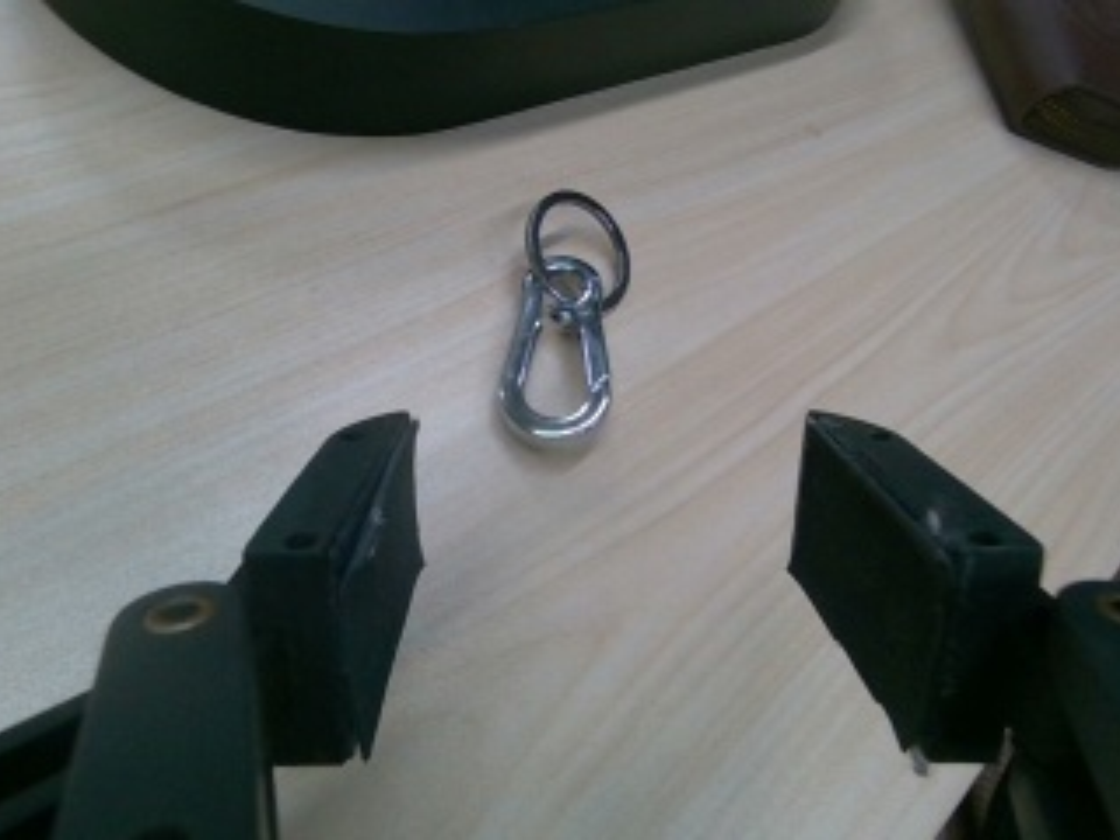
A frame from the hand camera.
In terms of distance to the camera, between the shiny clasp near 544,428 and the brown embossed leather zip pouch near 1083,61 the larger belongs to the brown embossed leather zip pouch.
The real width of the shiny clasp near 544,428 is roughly 2 cm.
